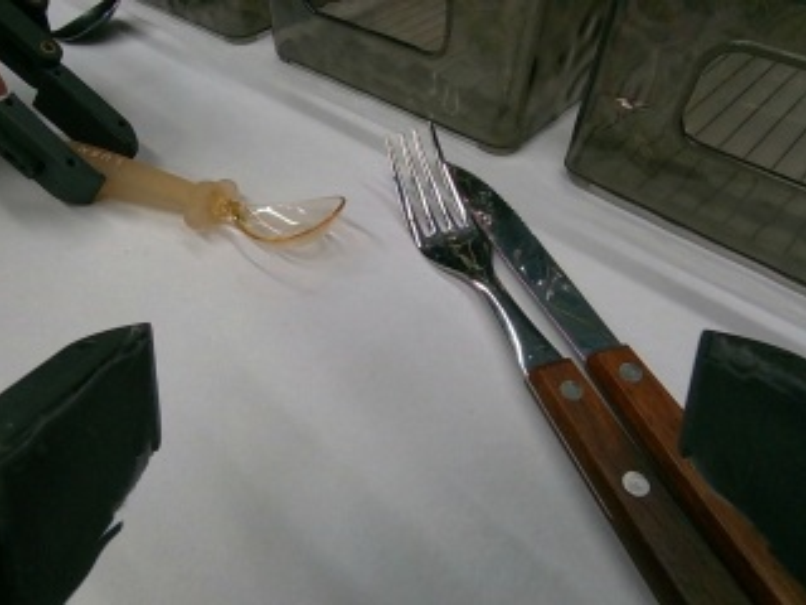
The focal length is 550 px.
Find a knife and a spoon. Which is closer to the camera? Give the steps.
Knife: pixel (638, 397), depth ≈ 13.9 cm
Spoon: pixel (207, 200), depth ≈ 19.7 cm
Depths: 13.9 < 19.7
Closer to the camera: knife
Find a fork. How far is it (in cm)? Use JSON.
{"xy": [686, 576], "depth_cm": 11.1}
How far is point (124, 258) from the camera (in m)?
0.193
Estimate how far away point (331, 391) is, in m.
0.154
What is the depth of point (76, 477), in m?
0.063
